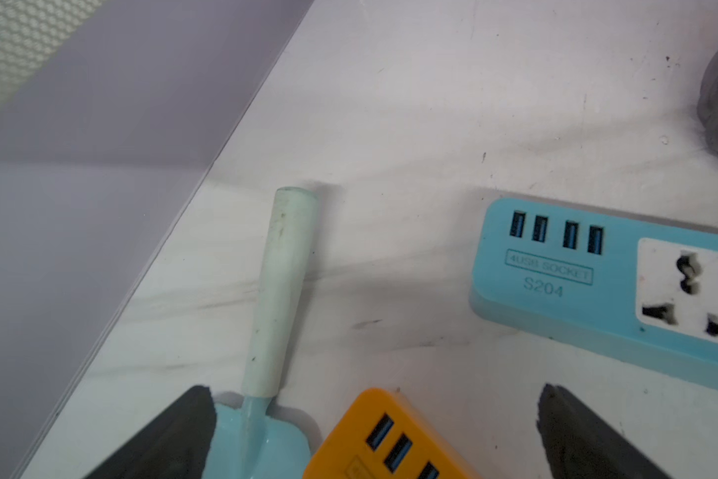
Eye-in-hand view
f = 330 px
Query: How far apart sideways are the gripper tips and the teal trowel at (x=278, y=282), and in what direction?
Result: Looks like 5 centimeters to the left.
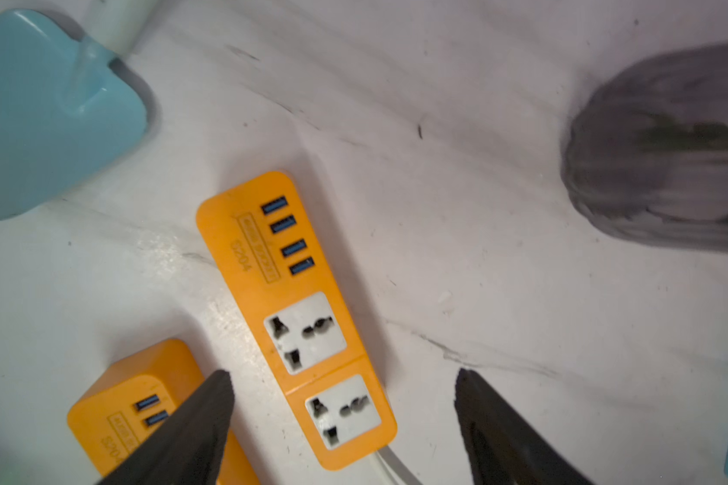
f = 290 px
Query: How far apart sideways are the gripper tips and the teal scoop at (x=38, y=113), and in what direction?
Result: Looks like 15 centimeters to the left.
